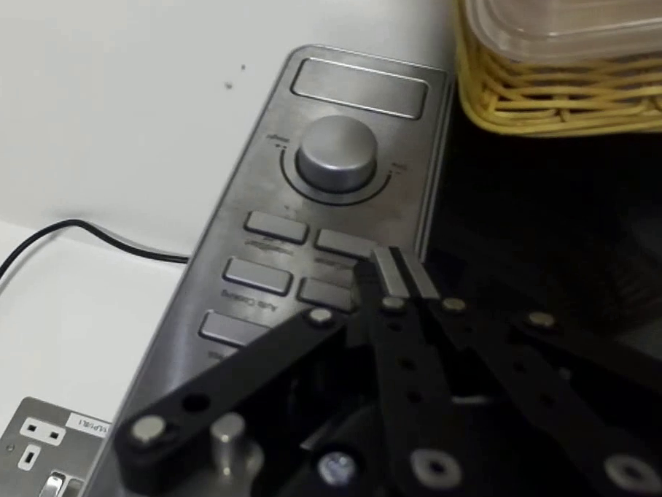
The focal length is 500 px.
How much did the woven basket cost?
The photo can't tell me that.
How far off is pixel (2,314) from whoever took this picture?
47.3 cm
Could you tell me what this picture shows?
A black gripper reaches toward the buttons on a silver appliance control panel with a round knob, with a yellow woven basket at the upper right and a wall socket at the lower left.
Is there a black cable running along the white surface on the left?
Yes, a black cable runs across the left side toward the silver panel.
Tell me which of the raised dial at pixel (337,149) and pixel (247,293) sits nearer to the lens.
pixel (247,293)
